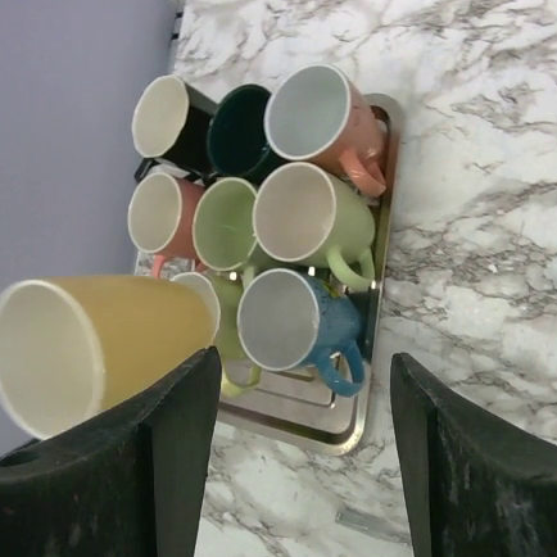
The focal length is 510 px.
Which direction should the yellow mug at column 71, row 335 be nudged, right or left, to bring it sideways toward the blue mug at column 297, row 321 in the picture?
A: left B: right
B: right

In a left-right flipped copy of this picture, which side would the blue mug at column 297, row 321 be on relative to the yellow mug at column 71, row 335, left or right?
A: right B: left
B: left

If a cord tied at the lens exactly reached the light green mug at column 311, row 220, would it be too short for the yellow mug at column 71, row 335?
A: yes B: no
B: no

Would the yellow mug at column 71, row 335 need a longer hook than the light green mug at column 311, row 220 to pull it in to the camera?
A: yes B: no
B: no

